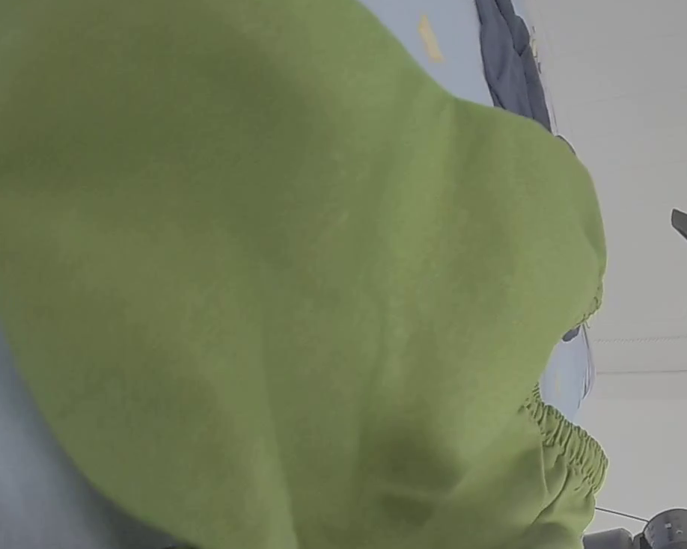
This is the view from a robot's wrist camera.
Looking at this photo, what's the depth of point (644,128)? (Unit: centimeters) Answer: 68.2cm.
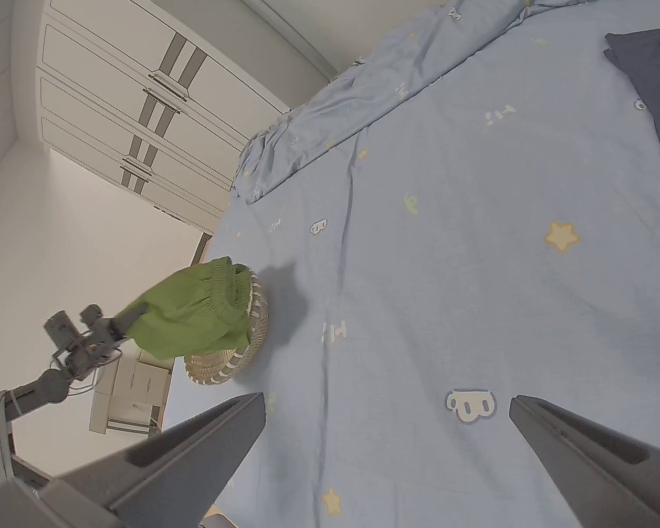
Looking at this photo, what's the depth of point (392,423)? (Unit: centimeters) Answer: 28.0cm.
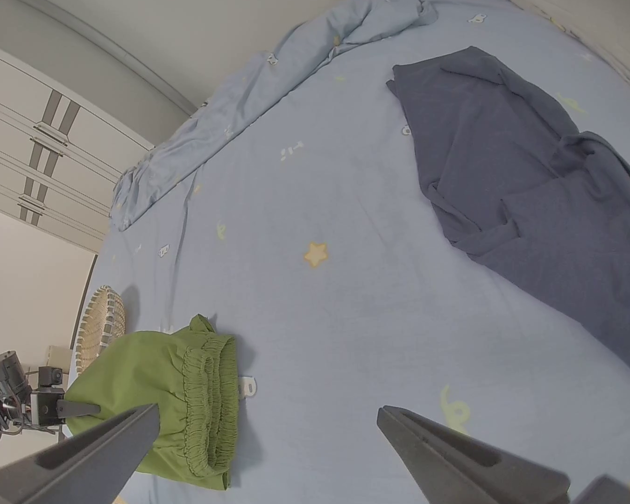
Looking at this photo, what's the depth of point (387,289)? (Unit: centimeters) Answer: 25.3cm.
